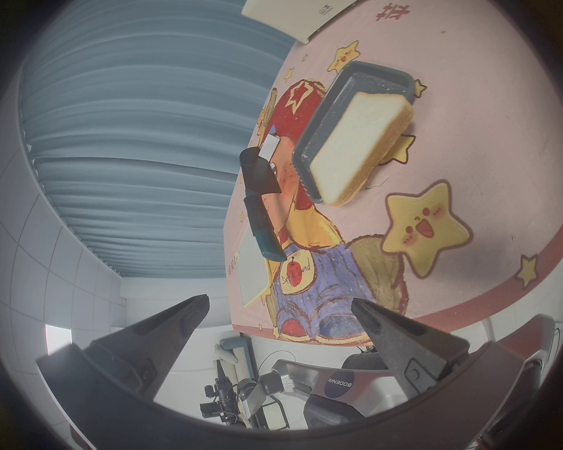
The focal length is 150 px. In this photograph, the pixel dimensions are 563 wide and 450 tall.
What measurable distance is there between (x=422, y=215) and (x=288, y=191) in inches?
7.50

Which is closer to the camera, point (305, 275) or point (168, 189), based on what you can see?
point (305, 275)

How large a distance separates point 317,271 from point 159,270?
337.4 centimetres

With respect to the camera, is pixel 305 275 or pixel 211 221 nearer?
pixel 305 275

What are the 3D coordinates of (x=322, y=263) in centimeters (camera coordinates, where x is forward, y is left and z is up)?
(16.5, -4.5, -4.4)

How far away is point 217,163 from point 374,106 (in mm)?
1143

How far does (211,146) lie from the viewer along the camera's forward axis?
0.922 m

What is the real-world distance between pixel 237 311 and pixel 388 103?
674 millimetres

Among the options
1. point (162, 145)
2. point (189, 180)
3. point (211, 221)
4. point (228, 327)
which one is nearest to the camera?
point (162, 145)

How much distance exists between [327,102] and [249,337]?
12.127 feet

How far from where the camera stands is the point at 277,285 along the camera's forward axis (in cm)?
25.6

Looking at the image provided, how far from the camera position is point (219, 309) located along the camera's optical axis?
3130 mm

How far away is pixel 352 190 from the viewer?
10.9 centimetres

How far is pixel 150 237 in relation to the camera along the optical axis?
153.2cm

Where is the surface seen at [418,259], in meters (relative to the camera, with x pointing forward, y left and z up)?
(0.082, -0.095, -0.024)

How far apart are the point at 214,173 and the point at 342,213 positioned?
117.2 centimetres

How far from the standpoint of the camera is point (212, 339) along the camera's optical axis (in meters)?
2.688

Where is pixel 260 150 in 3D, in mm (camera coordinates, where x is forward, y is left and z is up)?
(298, 45, 156)

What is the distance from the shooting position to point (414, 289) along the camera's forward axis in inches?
3.18

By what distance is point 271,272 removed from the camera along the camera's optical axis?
28.3 cm

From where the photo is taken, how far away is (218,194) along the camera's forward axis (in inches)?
50.44

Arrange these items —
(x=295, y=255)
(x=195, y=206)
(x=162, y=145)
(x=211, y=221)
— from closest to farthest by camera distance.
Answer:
(x=295, y=255) → (x=162, y=145) → (x=195, y=206) → (x=211, y=221)
